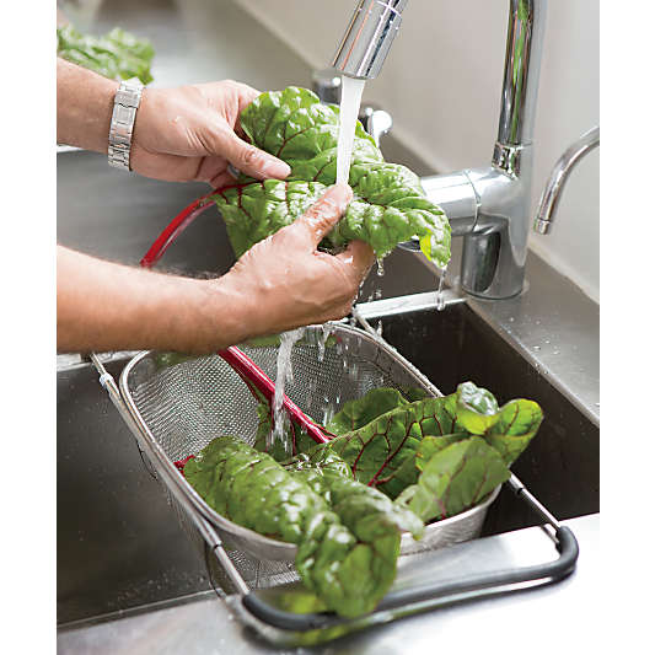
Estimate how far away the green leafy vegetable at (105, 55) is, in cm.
162.9
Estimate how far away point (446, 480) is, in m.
0.977
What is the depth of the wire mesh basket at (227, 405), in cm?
116.5
